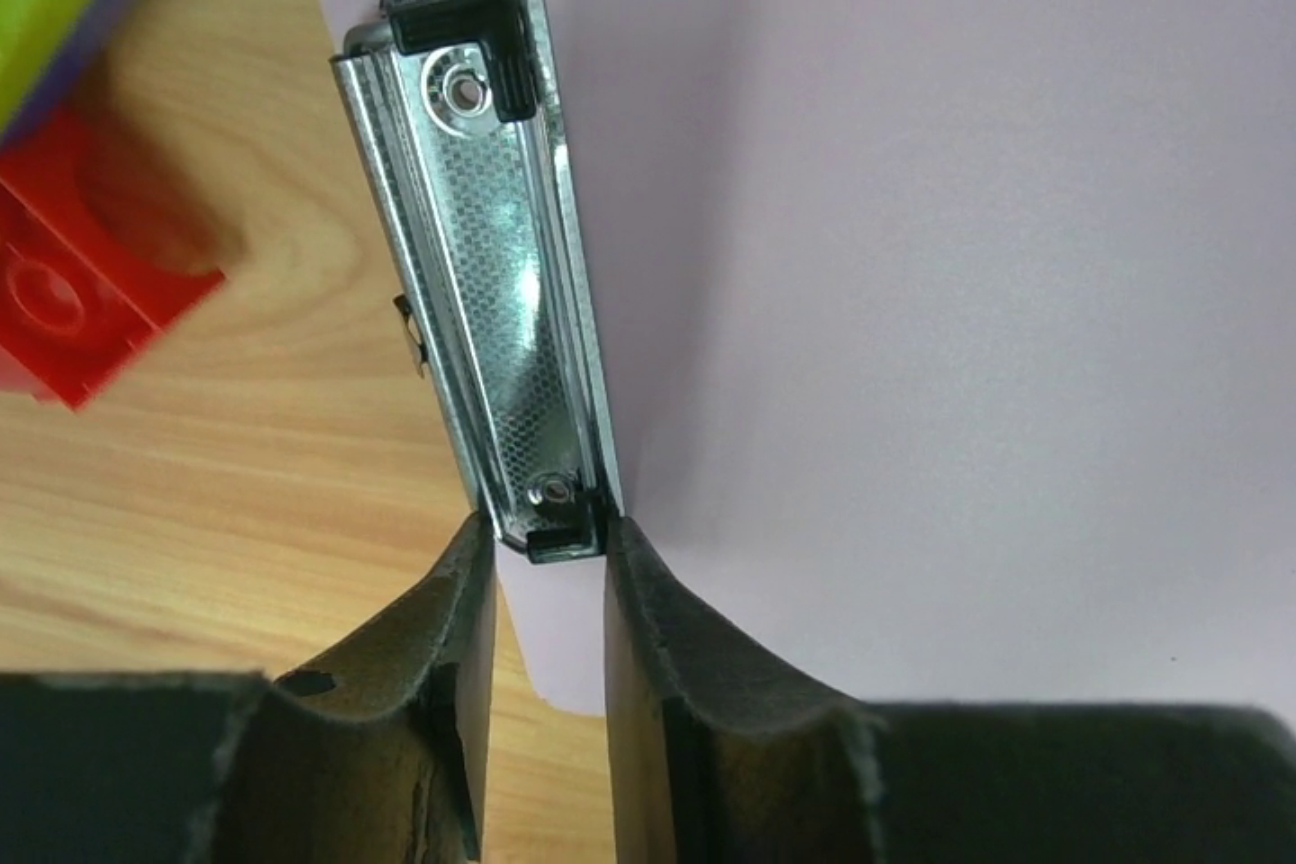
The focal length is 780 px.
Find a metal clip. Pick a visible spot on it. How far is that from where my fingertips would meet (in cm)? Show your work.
Where the fingertips would meet: at (553, 531), depth ≈ 14.9 cm
Metal clip: at (443, 71), depth ≈ 10.1 cm
Ahead = object depth − fingertip depth = 10.1 − 14.9 = -4.8 cm
Right of the fingertips ≈ -1.4 cm
Down from the fingertips ≈ -6.6 cm
Total distance = √(ahead² + right² + down²) = √((-4.8)² + (-1.4)² + (-6.6)²) = 8.3 cm
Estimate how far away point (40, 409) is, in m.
0.173
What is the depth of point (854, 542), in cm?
14.3
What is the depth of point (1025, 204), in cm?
10.3
